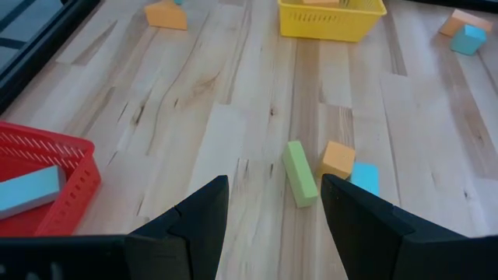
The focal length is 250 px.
left or right: which way does the orange block @ (166, 15) go to reach the orange cube @ (338, 160)?
Right
If someone dragged the orange block @ (166, 15) to the orange cube @ (338, 160), would that drag bring the object closer to the camera or farther from it?
Closer
The gripper should line up with the orange block @ (166, 15). Does that mean moving down or up in the image?
Up
